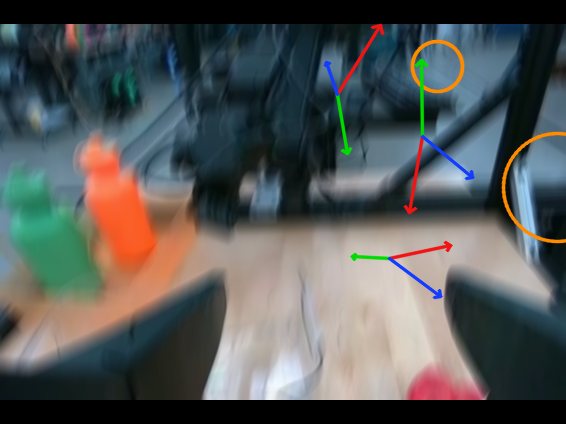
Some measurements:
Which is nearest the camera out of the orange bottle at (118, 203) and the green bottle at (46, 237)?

green bottle

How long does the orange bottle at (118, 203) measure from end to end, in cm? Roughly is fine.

20

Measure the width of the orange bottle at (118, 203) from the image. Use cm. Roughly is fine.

7

